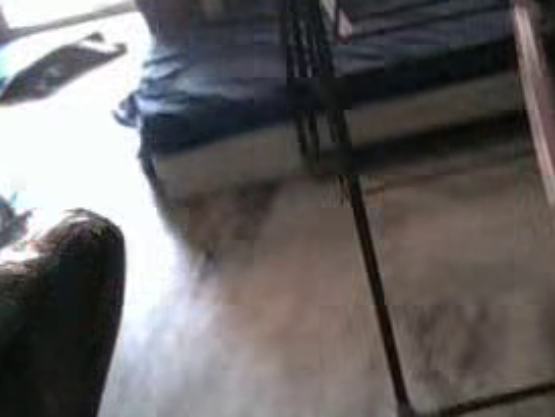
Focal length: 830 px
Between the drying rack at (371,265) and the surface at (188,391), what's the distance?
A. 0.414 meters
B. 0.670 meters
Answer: A
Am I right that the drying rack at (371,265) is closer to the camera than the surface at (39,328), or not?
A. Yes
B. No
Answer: B
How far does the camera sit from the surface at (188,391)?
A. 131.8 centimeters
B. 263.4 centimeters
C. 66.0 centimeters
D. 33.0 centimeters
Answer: A
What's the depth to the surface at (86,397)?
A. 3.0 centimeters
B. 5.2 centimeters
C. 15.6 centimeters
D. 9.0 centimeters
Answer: D
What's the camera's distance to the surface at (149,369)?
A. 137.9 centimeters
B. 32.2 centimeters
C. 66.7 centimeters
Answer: A
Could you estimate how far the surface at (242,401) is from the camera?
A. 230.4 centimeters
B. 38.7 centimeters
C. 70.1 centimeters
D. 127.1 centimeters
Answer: D
